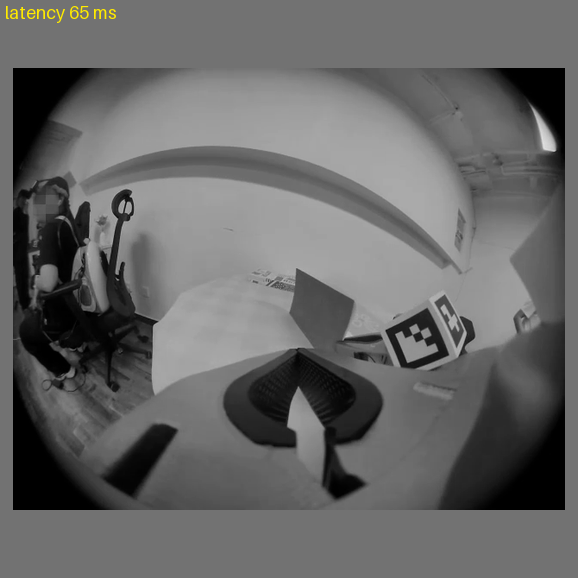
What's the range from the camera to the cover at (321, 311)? 0.282 meters.
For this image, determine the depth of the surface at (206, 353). 0.201 meters.
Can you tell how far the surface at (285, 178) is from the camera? 0.750 meters.
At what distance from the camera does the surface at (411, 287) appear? 1.188 meters.
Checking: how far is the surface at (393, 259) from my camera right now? 1.043 meters.
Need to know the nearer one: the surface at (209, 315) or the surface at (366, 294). The surface at (209, 315).
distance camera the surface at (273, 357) 0.093 meters.
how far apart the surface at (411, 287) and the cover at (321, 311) 1.598 meters.
